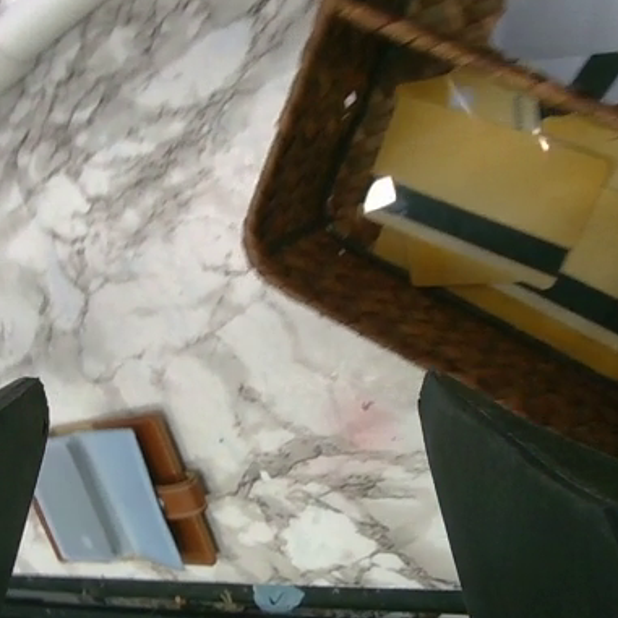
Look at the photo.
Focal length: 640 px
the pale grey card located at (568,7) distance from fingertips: 19.0 cm
